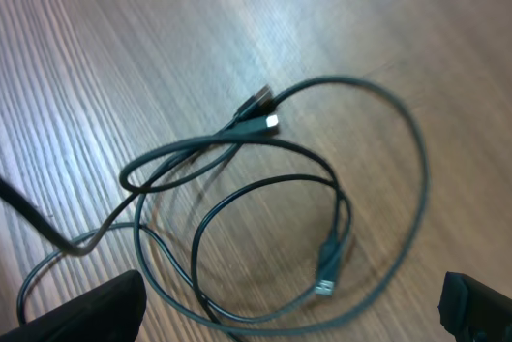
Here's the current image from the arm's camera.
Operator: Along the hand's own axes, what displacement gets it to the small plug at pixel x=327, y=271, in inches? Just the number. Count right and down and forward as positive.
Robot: (0.8, 3.3, 4.0)
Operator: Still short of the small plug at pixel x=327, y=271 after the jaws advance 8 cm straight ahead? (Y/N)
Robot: Y
